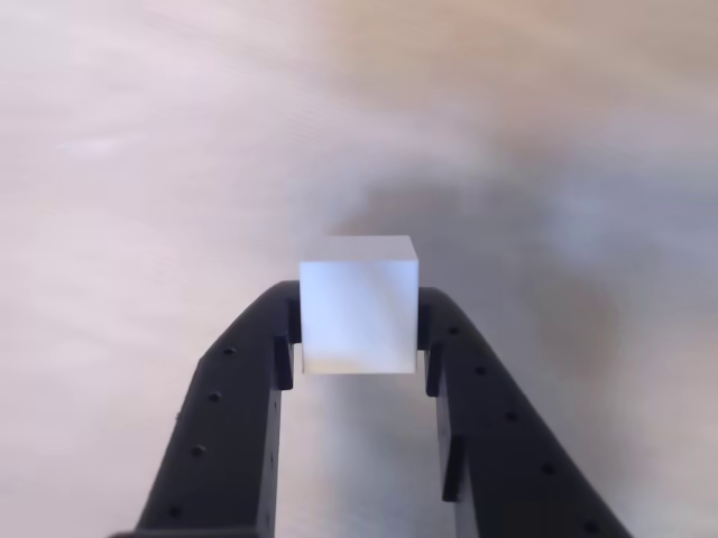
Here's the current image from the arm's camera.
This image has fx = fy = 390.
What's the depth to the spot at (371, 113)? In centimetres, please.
roughly 16.5 cm

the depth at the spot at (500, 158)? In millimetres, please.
roughly 164 mm

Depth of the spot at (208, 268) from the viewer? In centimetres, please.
roughly 16.6 cm

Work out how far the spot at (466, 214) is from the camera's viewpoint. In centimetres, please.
roughly 16.6 cm

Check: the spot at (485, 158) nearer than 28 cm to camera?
yes

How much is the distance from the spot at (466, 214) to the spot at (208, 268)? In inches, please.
roughly 4.4 in

